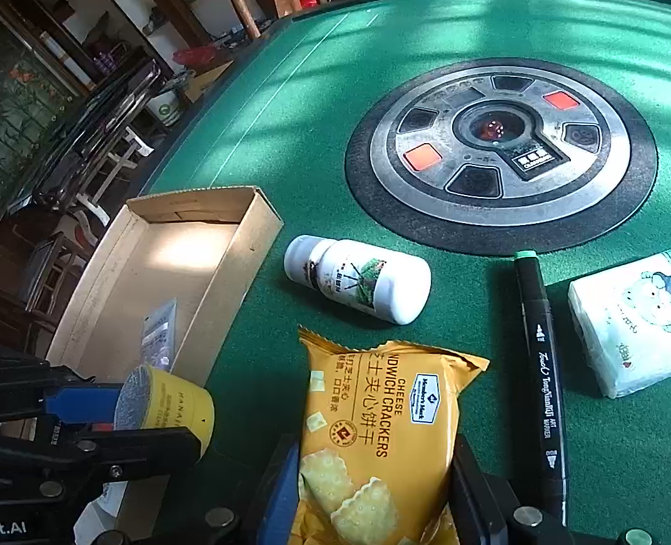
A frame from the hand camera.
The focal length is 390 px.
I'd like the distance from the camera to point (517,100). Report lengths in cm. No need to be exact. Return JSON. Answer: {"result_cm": 24}
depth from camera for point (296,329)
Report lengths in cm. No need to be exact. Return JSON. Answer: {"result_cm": 21}
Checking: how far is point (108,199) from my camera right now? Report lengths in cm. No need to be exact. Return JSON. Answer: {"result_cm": 171}
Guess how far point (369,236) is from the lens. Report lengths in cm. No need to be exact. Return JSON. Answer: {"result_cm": 22}
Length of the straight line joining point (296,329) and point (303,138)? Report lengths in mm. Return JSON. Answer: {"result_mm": 179}
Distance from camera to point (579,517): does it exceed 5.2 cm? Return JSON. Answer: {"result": true}
